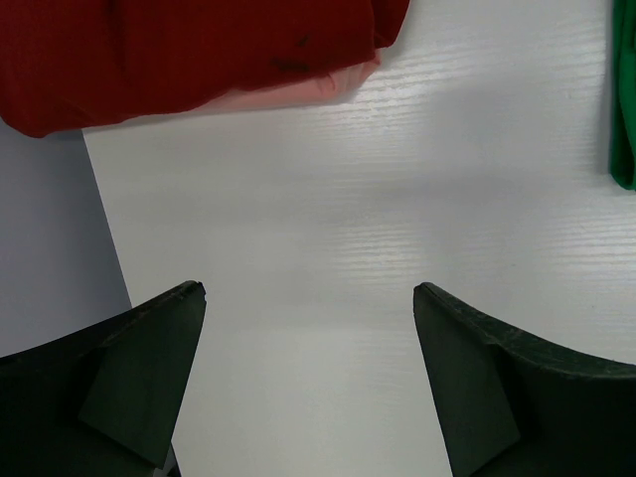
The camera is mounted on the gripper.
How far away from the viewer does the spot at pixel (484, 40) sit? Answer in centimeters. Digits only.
19.3
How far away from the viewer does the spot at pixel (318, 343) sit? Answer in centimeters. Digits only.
27.7
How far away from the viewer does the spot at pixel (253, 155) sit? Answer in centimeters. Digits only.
24.6
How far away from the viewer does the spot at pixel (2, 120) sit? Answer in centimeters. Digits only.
24.9
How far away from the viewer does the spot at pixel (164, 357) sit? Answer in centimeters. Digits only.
11.6
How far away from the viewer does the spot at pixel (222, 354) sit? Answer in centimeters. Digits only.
30.6
